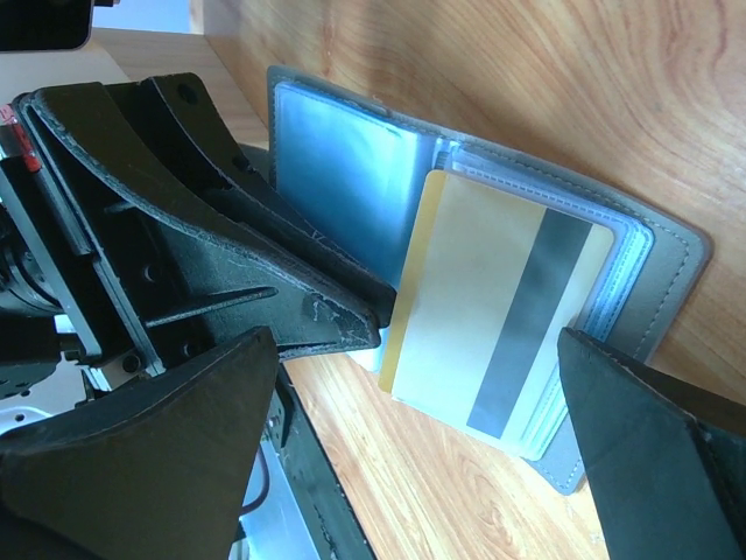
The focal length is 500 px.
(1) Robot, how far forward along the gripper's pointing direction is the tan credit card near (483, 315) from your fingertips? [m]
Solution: 0.008 m
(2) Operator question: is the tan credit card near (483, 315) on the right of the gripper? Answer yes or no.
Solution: Yes
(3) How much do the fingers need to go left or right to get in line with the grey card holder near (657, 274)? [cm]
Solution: Right 6.6 cm
